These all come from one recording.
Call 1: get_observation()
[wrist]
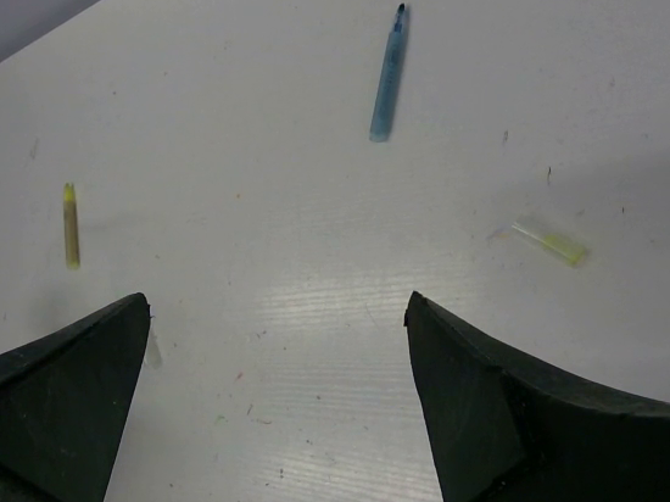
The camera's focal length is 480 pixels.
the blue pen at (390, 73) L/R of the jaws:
right
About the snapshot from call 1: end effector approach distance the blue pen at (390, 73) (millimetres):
239
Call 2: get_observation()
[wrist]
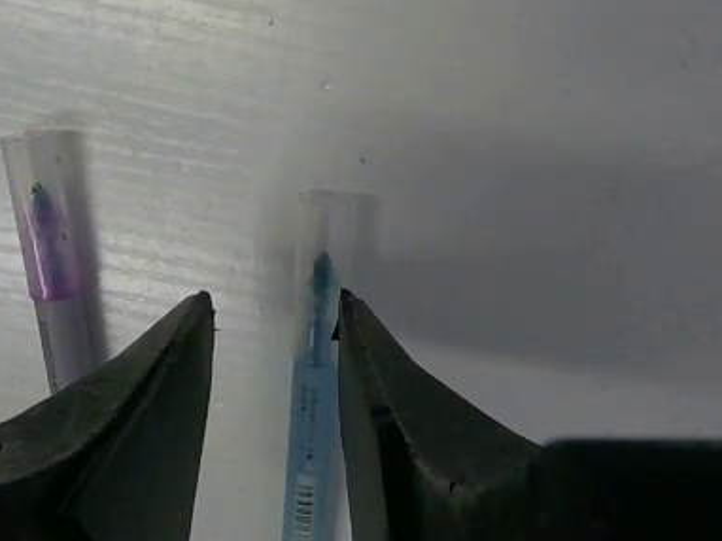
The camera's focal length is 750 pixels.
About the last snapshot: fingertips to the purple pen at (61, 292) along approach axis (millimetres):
16
